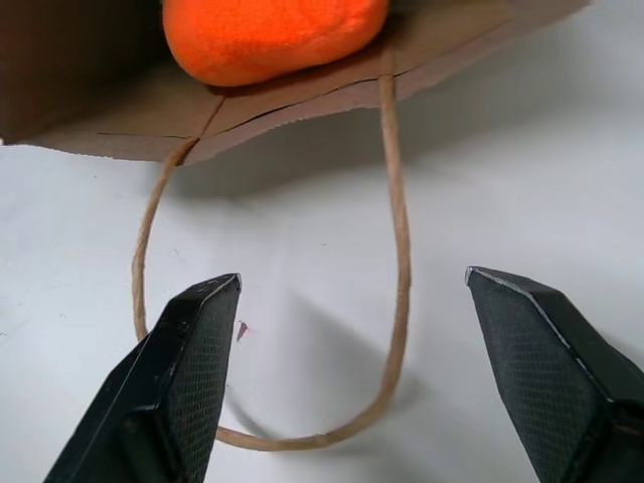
What distance separates the orange plush toy at pixel <267, 34> from the camera? Report lengths in mm. Number only. Not visible? Then just say "NOT_FOUND". -> 122
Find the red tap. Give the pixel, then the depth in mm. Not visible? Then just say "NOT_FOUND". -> NOT_FOUND
Give the depth of point <215, 143> relative to the camera. Report lengths in mm. Number only. -> 135
Estimate the true distance between point <296, 24> and point <480, 180>. Report lengths in mm. Number only. -> 76
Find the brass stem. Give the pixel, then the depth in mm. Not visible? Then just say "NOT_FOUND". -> NOT_FOUND
